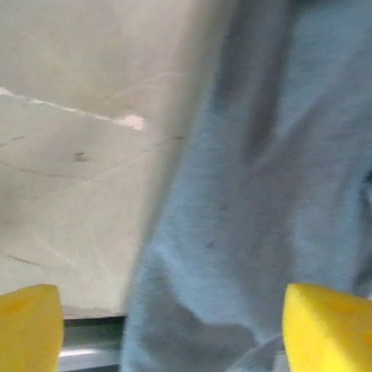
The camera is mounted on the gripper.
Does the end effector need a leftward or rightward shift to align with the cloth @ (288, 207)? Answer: Confirmed: right.
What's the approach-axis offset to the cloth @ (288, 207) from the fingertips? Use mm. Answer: The cloth @ (288, 207): 56 mm.
